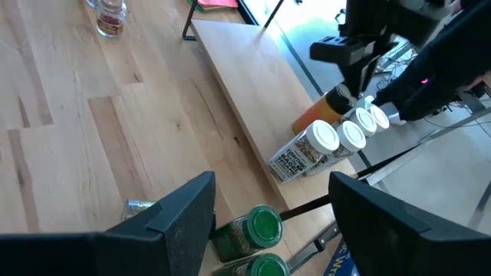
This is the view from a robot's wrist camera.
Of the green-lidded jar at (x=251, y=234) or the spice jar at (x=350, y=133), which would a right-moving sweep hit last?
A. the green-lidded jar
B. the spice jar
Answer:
B.
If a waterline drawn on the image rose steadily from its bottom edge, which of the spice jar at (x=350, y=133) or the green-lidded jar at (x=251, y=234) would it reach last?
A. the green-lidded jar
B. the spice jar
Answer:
B.
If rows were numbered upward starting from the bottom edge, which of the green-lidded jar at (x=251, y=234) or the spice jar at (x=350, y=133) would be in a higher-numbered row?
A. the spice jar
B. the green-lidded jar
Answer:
A.
